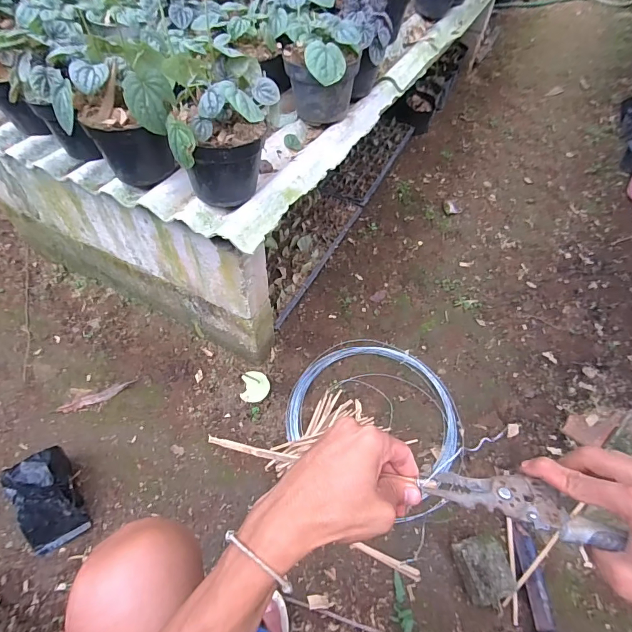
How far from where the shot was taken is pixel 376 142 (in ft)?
4.707

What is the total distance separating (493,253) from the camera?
1179mm

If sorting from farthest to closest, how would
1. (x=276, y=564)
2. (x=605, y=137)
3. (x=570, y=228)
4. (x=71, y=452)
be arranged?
(x=605, y=137) > (x=570, y=228) > (x=71, y=452) > (x=276, y=564)

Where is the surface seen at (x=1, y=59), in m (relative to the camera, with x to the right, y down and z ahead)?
(-0.486, -0.396, 0.600)

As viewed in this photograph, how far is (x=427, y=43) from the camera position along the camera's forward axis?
39.43 inches

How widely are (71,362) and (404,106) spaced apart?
1.423 m

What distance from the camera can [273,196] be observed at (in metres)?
0.583

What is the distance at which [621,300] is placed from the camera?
42.05 inches

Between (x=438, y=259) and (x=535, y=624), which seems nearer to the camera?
(x=535, y=624)

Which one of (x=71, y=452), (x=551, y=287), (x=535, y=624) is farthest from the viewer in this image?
(x=551, y=287)

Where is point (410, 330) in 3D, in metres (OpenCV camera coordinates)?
(0.240, 0.036, 0.989)

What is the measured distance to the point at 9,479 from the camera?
65.3 centimetres

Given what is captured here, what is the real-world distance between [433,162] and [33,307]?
1.368 metres

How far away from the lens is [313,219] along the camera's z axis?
1.165 metres

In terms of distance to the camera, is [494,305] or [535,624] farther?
[494,305]

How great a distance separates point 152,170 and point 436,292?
77.7 cm

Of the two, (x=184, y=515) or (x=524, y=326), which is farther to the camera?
(x=524, y=326)

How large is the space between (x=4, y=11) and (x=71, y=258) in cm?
50.7

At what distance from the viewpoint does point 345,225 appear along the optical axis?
3.853 ft

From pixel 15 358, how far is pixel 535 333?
4.213 ft

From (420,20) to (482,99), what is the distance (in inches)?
33.34

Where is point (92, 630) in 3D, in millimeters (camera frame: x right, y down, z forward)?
(-170, 240, 295)

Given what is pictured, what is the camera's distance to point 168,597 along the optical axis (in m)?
0.314
